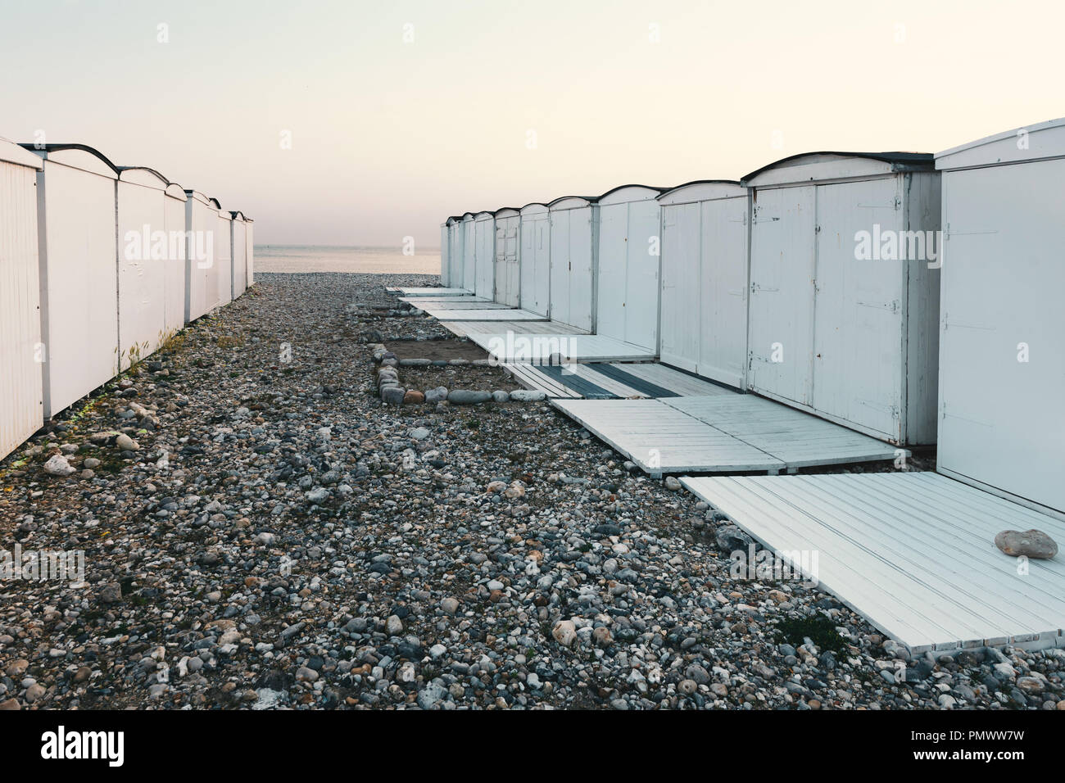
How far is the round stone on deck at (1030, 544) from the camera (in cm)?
434.8
